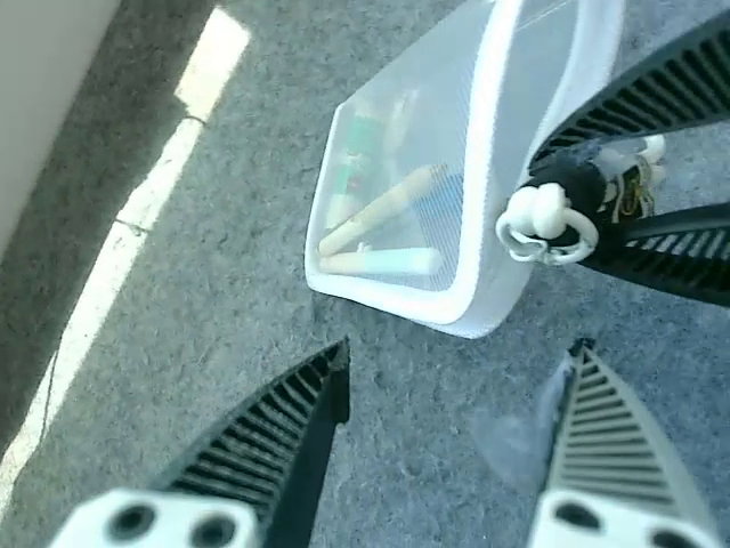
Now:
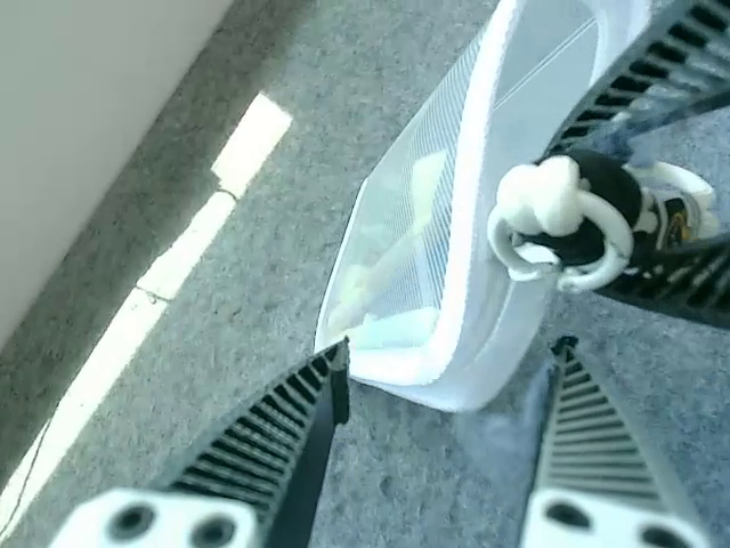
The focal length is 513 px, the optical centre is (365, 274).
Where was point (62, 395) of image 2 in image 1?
[63, 328]
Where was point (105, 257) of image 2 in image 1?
[78, 191]
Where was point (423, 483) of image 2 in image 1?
[410, 373]
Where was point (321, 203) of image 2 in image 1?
[294, 128]
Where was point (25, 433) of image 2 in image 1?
[34, 365]
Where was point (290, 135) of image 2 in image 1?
[254, 55]
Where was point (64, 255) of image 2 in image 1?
[32, 191]
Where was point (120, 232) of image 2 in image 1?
[88, 165]
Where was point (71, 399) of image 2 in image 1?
[73, 330]
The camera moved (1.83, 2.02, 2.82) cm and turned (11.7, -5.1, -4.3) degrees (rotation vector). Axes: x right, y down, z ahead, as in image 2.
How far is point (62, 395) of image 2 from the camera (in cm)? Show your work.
Same point in image 1: (63, 328)
Lens distortion: small
Without the rotation = (63, 328) rotated by (-11.7, 5.1, 4.3) degrees = (105, 411)
Shift in x = 105 - 62 = 43 px
Pixels from centre = 105 - 365 = -260 px
Depth = (focal length * move right - pixels from centre * move ahead) / shift = (513 * 1.83 - (-260) * 2.82) / 43 = (938.79 - (-733.2)) / 43 = 1671.99 / 43 = 38.9 cm
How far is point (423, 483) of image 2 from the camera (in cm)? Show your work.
Same point in image 1: (410, 373)
Lens distortion: small
Without the rotation = (410, 373) rotated by (-11.7, 5.1, 4.3) degrees = (449, 495)
Shift in x = 449 - 423 = 26 px
Pixels from centre = 449 - 365 = 84 px
Depth = (focal length * move right - pixels from centre * move ahead) / shift = (513 * 1.83 - 84 * 2.82) / 26 = (938.79 - 236.88) / 26 = 701.91 / 26 = 27.0 cm
